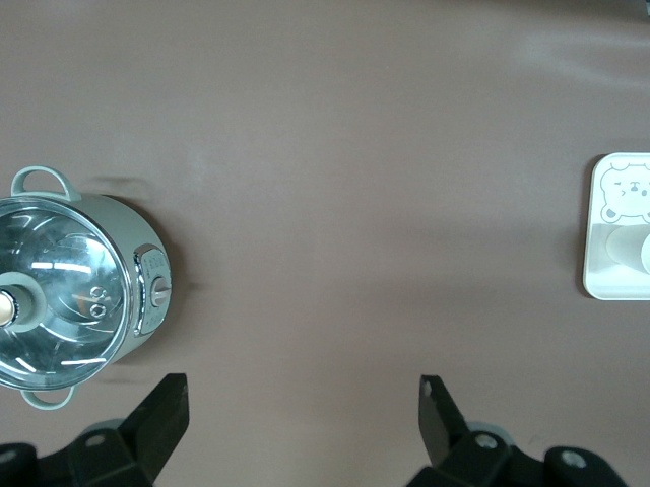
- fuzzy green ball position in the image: not in frame
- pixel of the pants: no pants in view
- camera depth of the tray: 23.5 inches
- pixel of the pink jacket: not visible
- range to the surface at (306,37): 22.3 inches
